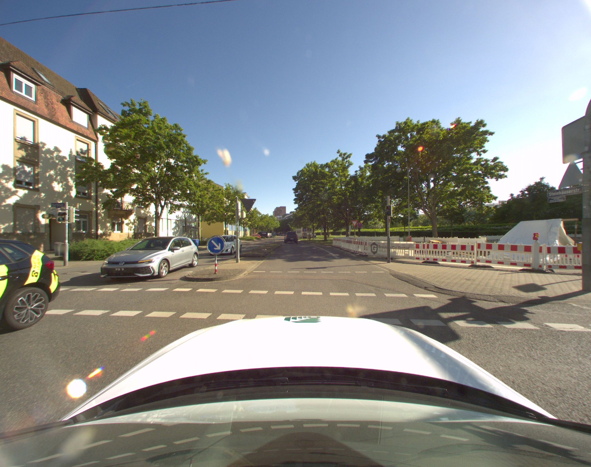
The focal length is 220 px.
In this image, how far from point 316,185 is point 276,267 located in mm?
20250

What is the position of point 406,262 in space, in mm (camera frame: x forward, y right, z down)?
(11285, 5434, 1514)

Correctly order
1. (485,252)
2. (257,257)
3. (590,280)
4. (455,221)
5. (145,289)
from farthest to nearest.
1. (455,221)
2. (485,252)
3. (257,257)
4. (590,280)
5. (145,289)

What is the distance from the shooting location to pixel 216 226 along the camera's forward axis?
6159 cm

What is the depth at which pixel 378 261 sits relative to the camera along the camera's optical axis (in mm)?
11843

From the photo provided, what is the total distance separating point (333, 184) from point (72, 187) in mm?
25381

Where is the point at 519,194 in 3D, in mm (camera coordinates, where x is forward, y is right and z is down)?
(24781, 24704, -4215)

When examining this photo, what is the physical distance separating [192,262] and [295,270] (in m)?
4.80

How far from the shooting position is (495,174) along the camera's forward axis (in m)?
18.6

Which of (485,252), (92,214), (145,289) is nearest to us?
(145,289)

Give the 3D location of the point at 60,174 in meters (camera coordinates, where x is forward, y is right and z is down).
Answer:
(19.33, -20.93, -5.00)

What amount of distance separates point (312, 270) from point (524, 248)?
8.93 m

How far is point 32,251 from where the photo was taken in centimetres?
377

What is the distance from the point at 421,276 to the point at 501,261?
5.41 m

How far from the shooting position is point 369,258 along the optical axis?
44.2 feet

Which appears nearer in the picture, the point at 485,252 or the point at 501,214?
the point at 485,252

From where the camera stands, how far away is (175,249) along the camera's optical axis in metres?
8.69

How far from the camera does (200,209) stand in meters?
30.3

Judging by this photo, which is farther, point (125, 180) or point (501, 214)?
point (501, 214)

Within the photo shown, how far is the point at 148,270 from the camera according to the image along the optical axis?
23.6 ft

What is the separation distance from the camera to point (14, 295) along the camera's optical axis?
343 cm

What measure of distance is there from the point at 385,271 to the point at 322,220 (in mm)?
30327

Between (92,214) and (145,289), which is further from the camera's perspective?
(92,214)
